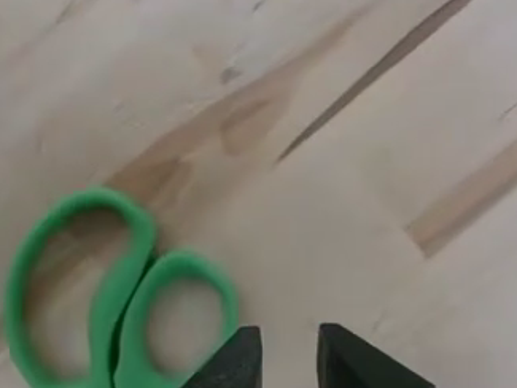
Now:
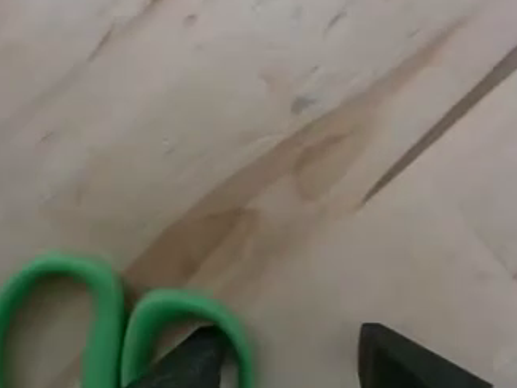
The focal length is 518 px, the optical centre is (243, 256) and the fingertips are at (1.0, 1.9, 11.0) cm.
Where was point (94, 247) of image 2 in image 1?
[52, 189]
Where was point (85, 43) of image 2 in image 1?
[49, 12]
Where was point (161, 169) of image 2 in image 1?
[111, 124]
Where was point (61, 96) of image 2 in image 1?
[26, 57]
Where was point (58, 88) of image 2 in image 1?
[24, 50]
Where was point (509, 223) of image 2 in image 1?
[403, 184]
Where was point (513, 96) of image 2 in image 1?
[406, 75]
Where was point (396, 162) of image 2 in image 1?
[309, 126]
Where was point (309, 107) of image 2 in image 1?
[236, 78]
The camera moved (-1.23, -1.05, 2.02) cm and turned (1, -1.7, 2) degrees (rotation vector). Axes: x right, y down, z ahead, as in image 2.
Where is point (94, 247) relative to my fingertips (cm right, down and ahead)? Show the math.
In image 1: (52, 189)
Lens distortion: small
Without the rotation = (52, 189) rotated by (-1, 1.7, -2) degrees = (68, 205)
Shift in y = 205 - 247 = -42 px
Pixels from centre = 205 - 256 = -51 px
Depth = (focal length * move down - pixels from centre * move ahead) / shift = (518 * (-1.05) - (-51) * 2.02) / (-42) = (-543.9 - (-103.02)) / (-42) = -440.88 / (-42) = 10.5 cm
Right of the camera = (x - centre x) * depth / focal length = (94 - 243) * 10.5 / 518 = -3.0 cm
Down from the camera = (y - centre y) * depth / focal length = (247 - 256) * 10.5 / 518 = -0.2 cm
From the fingertips = (right, down, depth) - fingertips = (-3.0, -0.2, 10.5) - (1.0, 1.9, 11.0) = (-4.0, -2.1, -0.5) cm
Would the fingertips close on that exact spot? no
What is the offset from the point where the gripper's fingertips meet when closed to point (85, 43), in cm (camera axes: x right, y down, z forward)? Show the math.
In image 1: (49, 12)
Lens distortion: small
Without the rotation = (49, 12) rotated by (-1, 1.7, -2) degrees = (60, 32)
Shift in x = 60 - 85 = -25 px
Pixels from centre = 60 - 243 = -183 px
Depth = (focal length * move right - pixels from centre * move ahead) / shift = (518 * (-1.23) - (-183) * 2.02) / (-25) = (-637.14 - (-369.66)) / (-25) = -267.48 / (-25) = 10.7 cm
Right of the camera = (x - centre x) * depth / focal length = (85 - 243) * 10.7 / 518 = -3.3 cm
Down from the camera = (y - centre y) * depth / focal length = (43 - 256) * 10.7 / 518 = -4.4 cm
From the fingertips = (right, down, depth) - fingertips = (-3.3, -4.4, 10.7) - (1.0, 1.9, 11.0) = (-4.3, -6.3, -0.3) cm
Would the fingertips close on that exact spot? no
